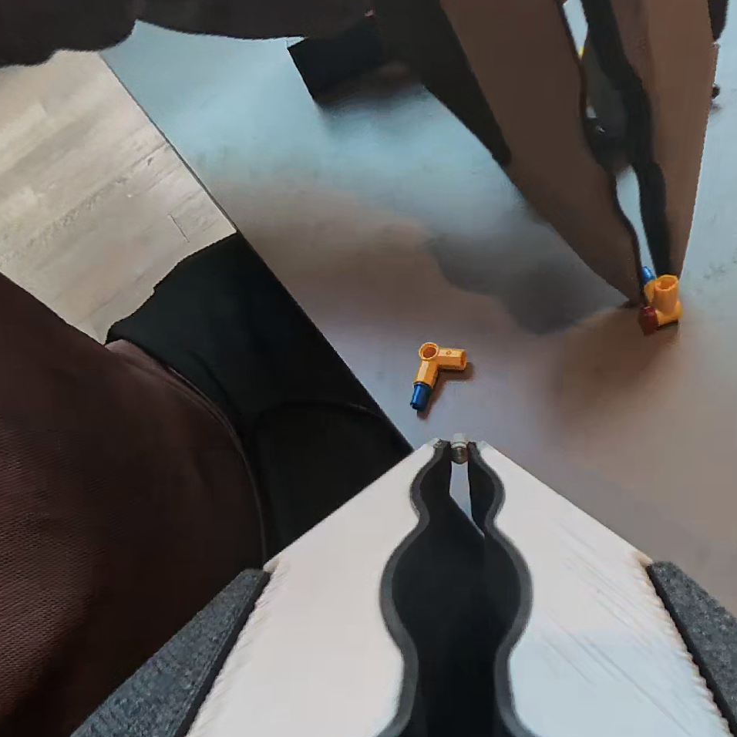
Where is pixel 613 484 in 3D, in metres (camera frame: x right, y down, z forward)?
(0.073, 0.035, 0.171)

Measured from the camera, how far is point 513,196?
26.6 cm

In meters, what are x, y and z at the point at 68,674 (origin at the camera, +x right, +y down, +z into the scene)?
(-0.100, 0.107, 0.211)

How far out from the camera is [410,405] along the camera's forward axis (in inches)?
8.74

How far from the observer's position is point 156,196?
1936 mm

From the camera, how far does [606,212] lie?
7.31 inches

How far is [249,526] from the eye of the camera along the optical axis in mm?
312

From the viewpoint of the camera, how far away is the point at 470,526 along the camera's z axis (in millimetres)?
182

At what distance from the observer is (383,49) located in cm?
35.8

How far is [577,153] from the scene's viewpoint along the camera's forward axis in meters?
0.181

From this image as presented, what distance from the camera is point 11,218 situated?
7.220 ft
